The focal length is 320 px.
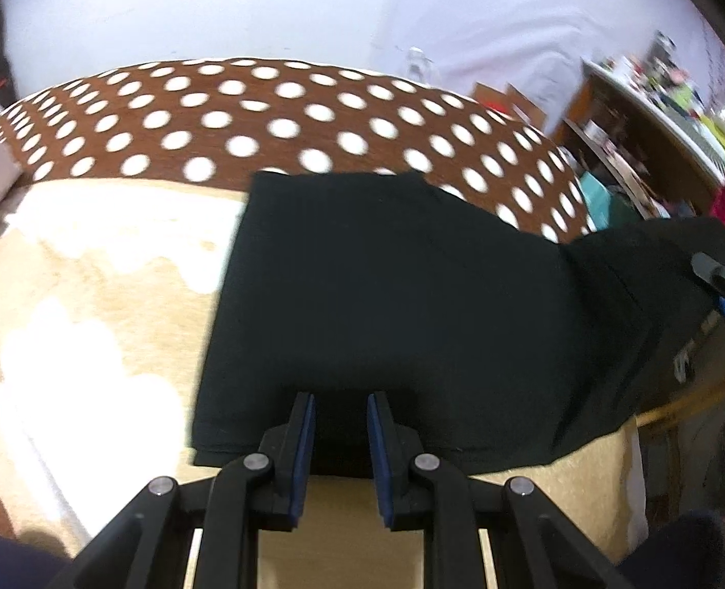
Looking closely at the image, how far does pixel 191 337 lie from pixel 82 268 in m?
0.114

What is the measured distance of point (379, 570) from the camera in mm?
123

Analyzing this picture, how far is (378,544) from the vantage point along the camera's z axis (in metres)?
0.132

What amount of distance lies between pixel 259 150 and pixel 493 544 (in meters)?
0.293

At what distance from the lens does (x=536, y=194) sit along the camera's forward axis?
12.60 inches

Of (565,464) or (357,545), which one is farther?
(565,464)

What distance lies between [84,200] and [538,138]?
543 mm

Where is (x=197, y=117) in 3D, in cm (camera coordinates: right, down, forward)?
(-15.4, -17.6, 24.1)

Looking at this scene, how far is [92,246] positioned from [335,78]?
303mm

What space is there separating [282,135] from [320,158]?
0.044 m

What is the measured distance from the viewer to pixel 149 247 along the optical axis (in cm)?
18.8

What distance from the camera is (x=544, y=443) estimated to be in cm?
18.3

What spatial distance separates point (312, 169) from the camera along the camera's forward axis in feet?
0.818

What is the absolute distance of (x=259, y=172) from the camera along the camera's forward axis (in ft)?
0.737

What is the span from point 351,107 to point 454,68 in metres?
0.792

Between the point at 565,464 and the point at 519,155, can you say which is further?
the point at 519,155

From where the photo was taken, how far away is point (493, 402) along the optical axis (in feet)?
0.612

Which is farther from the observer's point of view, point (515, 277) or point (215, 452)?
point (515, 277)

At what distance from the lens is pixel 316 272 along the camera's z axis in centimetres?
19.5

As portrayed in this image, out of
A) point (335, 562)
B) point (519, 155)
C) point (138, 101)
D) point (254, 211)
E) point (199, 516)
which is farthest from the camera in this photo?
point (519, 155)

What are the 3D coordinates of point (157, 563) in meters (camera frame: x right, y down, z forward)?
(-0.041, 0.054, 0.036)

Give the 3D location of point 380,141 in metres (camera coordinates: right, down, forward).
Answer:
(0.019, -0.147, 0.279)

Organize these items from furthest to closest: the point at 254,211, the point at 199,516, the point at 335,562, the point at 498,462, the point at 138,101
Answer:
1. the point at 138,101
2. the point at 254,211
3. the point at 498,462
4. the point at 335,562
5. the point at 199,516
